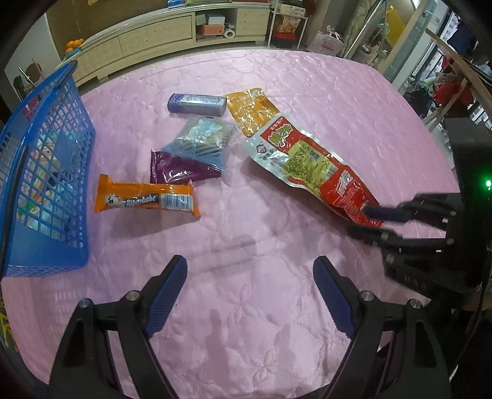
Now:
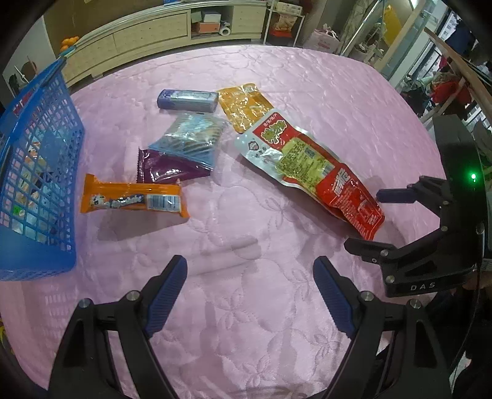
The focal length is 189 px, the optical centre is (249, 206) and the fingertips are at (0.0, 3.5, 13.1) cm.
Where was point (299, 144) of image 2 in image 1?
[304, 147]
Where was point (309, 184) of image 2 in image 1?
[314, 185]
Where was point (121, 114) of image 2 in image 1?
[131, 117]
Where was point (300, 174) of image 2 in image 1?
[305, 176]
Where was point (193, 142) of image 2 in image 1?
[205, 145]
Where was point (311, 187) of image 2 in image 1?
[315, 188]
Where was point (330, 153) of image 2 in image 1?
[333, 155]
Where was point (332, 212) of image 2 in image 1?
[335, 211]
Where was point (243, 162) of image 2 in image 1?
[252, 164]
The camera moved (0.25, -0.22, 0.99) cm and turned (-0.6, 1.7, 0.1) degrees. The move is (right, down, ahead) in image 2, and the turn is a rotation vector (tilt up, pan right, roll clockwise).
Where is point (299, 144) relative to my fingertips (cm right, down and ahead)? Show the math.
Match in image 1: (304, 147)
Lens distortion: small
Without the rotation = (304, 147) rotated by (0.6, -1.7, -0.1) degrees = (298, 145)
Parallax in x = 298 - 299 = -1 px, too small to triangulate
Estimated depth ~ 19.1 cm
Right of the camera ~ 5.4 cm
Down from the camera ~ -6.7 cm
From the fingertips = (right, down, depth) - fingertips = (5.4, -6.7, 19.1) - (0.0, 3.5, 13.1) = (5.4, -10.2, 6.0) cm
Is that point where the fingertips would close? no
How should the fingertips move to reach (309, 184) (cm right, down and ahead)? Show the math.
Match in image 1: (314, 185)
Lens distortion: small
Without the rotation = (314, 185) rotated by (0.6, -1.7, -0.1) degrees = (308, 183)
Parallax in x = 308 - 309 = -1 px, too small to triangulate
Estimated depth ~ 17.5 cm
Right of the camera ~ 5.9 cm
Down from the camera ~ -2.1 cm
From the fingertips = (right, down, depth) - fingertips = (5.9, -2.1, 17.5) - (0.0, 3.5, 13.1) = (5.9, -5.6, 4.4) cm
Is that point where the fingertips would close? no
